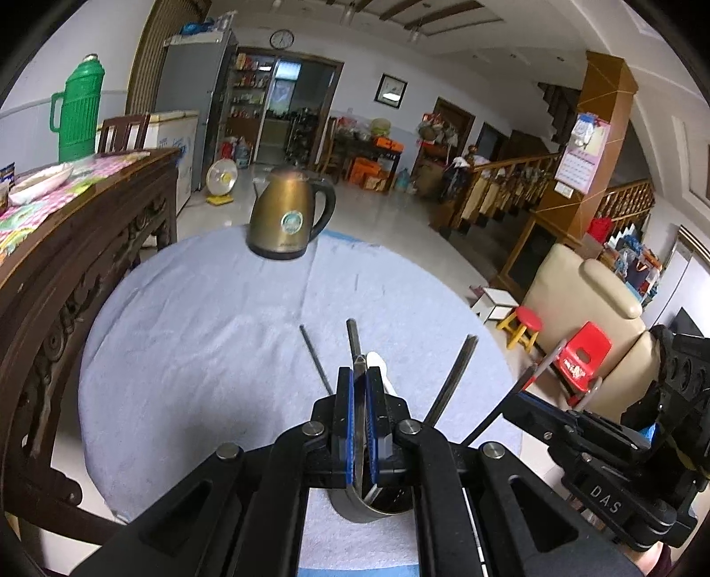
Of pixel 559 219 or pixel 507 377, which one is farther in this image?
pixel 559 219

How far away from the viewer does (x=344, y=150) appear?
3730 mm

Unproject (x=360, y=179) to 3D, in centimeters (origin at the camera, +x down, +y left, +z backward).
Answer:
(-195.7, -11.3, -392.3)

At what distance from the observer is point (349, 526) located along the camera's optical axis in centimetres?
23.4

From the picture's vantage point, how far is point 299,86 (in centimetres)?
332.0

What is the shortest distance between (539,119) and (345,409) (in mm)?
5877

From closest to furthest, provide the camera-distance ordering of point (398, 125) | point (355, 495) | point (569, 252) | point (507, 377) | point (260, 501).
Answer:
point (260, 501)
point (355, 495)
point (507, 377)
point (569, 252)
point (398, 125)

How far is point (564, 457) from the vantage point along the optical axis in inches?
3.72

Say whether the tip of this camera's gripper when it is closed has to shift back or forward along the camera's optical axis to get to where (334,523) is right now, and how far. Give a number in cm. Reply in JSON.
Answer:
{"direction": "forward", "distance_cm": 10.3}

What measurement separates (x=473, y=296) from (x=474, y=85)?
438.4 cm

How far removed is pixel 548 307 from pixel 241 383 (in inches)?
76.11

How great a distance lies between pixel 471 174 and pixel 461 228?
692mm

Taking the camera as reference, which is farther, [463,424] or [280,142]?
[280,142]

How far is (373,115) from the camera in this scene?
3.710 m

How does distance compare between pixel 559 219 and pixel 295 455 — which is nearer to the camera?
pixel 295 455

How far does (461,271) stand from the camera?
2.449m

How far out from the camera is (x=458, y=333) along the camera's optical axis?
0.587 m

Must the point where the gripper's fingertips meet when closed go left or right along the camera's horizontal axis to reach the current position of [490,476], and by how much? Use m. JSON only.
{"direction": "right", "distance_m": 0.037}

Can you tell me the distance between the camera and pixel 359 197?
344.0 cm

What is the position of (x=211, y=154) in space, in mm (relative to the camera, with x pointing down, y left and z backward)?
(-1724, 1628, -2469)

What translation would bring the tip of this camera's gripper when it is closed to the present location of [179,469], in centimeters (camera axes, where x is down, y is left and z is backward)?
(15.6, 20.2, -9.3)

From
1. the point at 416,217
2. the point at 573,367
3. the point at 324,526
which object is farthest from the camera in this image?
the point at 416,217

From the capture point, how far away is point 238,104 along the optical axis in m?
3.076

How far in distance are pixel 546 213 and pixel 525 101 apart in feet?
12.074

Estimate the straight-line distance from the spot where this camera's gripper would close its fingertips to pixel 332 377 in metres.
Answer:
0.287

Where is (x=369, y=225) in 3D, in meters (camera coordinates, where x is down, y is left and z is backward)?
(-0.813, -0.164, -2.698)

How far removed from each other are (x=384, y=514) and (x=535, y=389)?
1.652m
